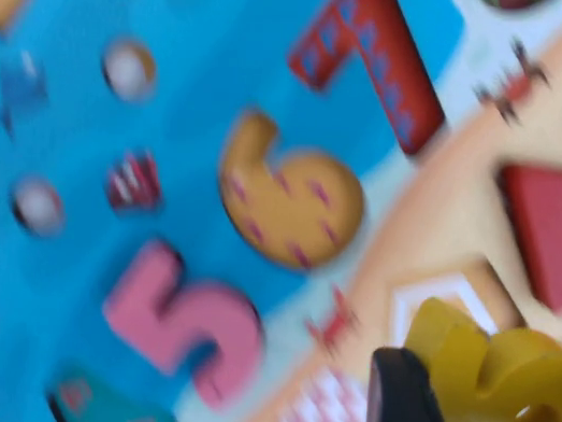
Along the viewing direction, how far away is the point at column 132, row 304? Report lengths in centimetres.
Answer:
roughly 18 centimetres
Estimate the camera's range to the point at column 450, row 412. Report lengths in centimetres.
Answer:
roughly 11 centimetres
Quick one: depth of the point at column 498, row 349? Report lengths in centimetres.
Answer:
roughly 11 centimetres
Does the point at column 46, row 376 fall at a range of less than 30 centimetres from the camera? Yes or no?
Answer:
yes
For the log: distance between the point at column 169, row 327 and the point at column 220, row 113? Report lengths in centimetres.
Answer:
roughly 6 centimetres
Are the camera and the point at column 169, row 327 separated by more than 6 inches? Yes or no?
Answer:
yes
